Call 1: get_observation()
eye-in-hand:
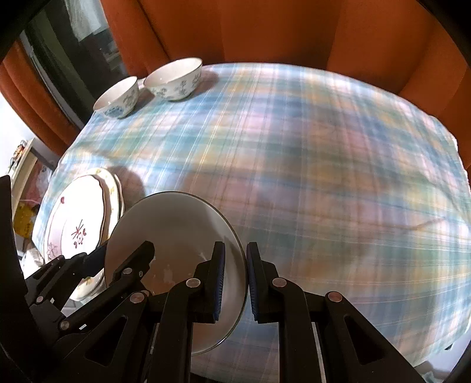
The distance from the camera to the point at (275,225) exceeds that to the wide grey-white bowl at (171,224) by 62mm.
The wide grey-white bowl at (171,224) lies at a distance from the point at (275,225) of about 113mm.
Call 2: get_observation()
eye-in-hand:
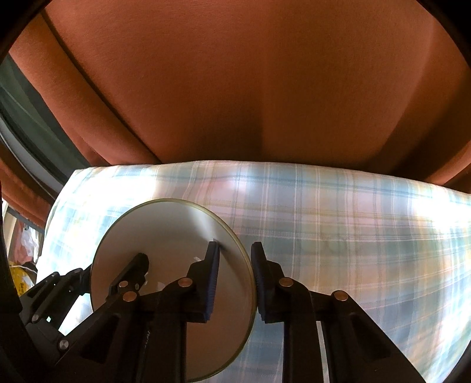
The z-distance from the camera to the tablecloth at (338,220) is 155mm.
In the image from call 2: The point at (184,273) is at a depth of 132mm.
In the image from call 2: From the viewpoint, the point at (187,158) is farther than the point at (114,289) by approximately 131mm.
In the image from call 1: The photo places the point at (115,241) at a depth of 122mm.
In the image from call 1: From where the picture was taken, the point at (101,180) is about 206mm away.
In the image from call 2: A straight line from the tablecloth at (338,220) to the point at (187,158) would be 191mm long.
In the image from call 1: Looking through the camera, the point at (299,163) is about 225mm away.
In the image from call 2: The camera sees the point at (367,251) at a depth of 136mm.
